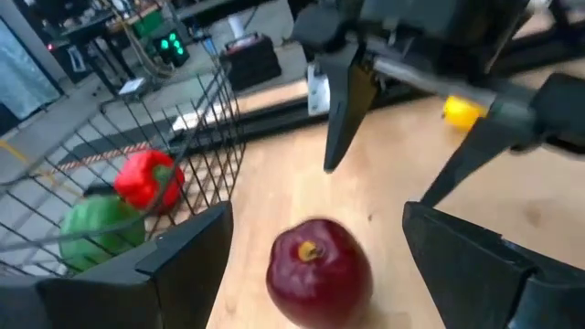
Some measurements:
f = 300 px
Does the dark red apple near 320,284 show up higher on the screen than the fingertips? No
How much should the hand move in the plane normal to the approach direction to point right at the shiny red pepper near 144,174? 19.5 centimeters to the left; 7.5 centimeters down
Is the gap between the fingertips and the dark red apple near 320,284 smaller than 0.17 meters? Yes
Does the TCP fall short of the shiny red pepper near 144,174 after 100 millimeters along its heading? Yes
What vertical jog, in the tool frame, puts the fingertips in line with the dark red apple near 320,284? 6.7 centimeters down
